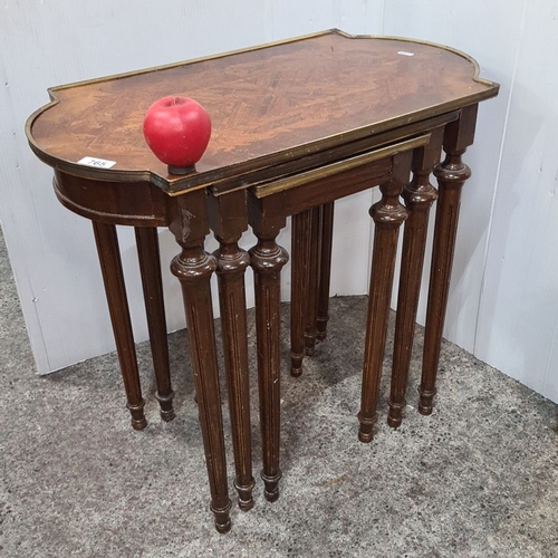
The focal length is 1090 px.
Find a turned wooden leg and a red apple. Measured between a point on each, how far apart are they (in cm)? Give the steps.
Turned wooden leg: at (203, 340), depth ≈ 143.0 cm
Red apple: at (178, 132), depth ≈ 122.8 cm
Gap in the image plane ≈ 24.6 cm
Depth gap = 143.0 - 122.8 = 20.2 cm
Distance = √(gap in the image plane² + depth gap²) = √(24.6² + 20.2²) = 31.8 cm
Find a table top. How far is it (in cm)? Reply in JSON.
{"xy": [257, 104], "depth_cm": 149.0}
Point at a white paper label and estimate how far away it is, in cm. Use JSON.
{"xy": [97, 162], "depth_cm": 132.3}
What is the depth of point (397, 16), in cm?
185.5
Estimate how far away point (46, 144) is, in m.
1.38
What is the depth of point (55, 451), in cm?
177.4
